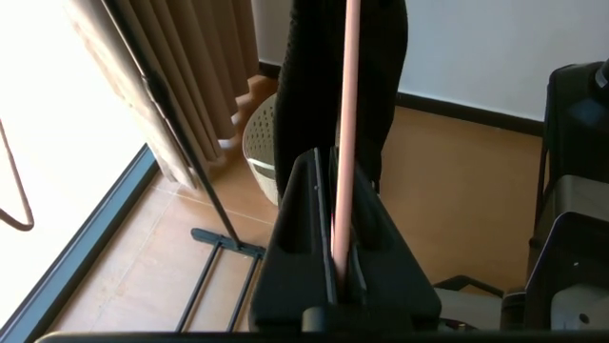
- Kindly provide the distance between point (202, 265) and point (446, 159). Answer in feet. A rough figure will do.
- 4 ft.
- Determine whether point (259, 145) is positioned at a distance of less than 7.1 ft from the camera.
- Yes.
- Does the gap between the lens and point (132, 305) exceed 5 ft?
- No.
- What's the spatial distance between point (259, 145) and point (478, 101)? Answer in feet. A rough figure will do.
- 3 ft.
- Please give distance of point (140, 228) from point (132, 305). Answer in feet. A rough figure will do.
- 1 ft.
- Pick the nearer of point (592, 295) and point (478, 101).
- Point (592, 295).
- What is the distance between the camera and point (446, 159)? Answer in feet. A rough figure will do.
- 5 ft.
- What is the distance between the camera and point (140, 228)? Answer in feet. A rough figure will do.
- 4 ft.
